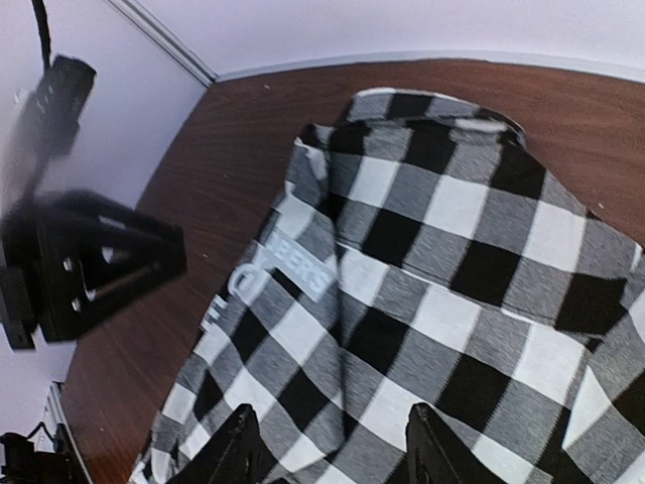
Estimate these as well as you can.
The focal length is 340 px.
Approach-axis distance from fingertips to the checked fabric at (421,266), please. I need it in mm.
Approx. 150 mm.
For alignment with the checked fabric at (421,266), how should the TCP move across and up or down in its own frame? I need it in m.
0.066 m right, then 0.027 m down.
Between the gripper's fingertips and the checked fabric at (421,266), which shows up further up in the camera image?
The checked fabric at (421,266).
